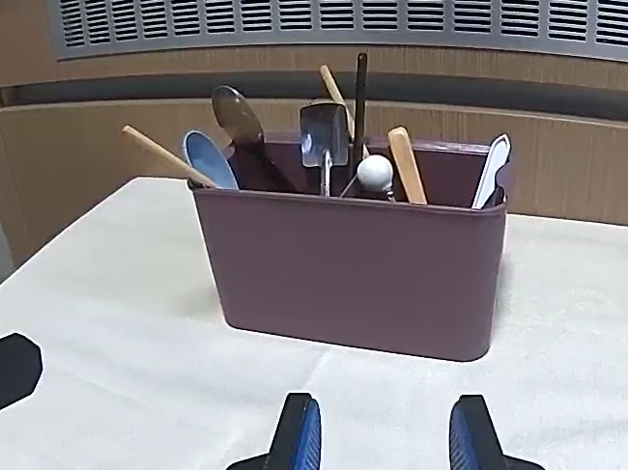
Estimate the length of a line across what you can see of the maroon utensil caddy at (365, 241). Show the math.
Actual size ~ 17.6 cm
Opposite edges: (200, 223), (501, 256)
Size in the image = sqrt((501 - 200)**2 + (256 - 223)**2) = 303 px
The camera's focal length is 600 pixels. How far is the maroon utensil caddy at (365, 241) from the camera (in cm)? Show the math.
Depth = focal length * actual size / size in the image = 600 * 17.6 / 303 = 34.9 cm
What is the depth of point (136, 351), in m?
0.365
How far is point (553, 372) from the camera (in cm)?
33.8
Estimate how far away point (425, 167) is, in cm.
37.0
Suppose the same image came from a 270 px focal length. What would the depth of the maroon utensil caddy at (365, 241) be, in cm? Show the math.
Depth = focal length * actual size / size in the image = 270 * 17.6 / 303 = 15.7 cm
